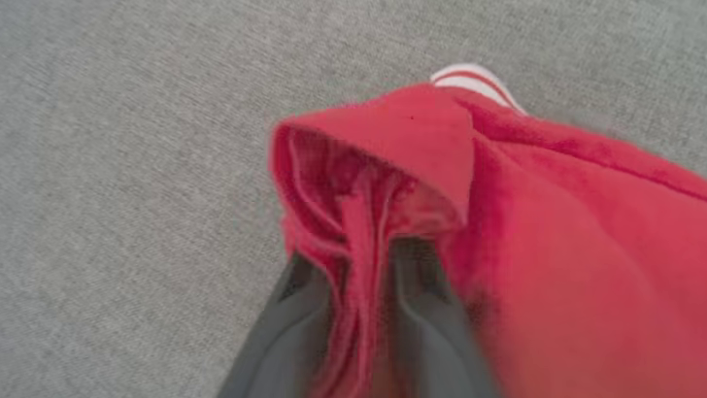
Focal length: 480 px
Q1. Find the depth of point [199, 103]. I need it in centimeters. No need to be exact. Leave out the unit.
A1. 16

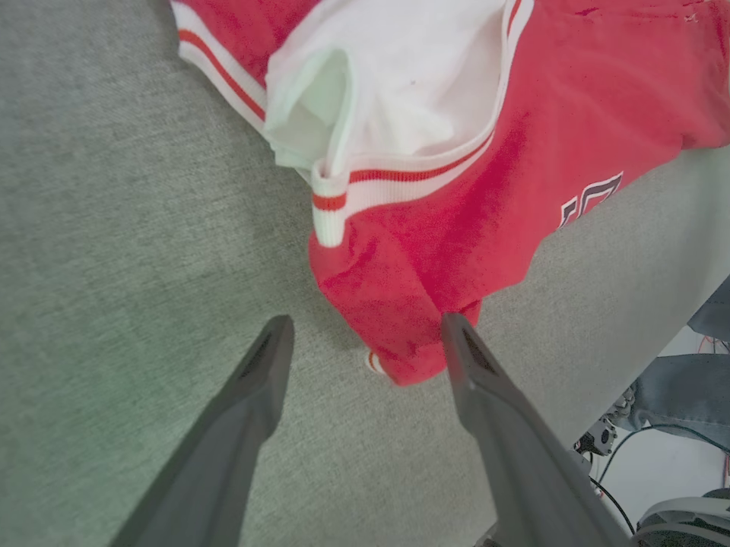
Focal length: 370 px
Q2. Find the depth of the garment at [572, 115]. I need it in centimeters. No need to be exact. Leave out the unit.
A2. 21

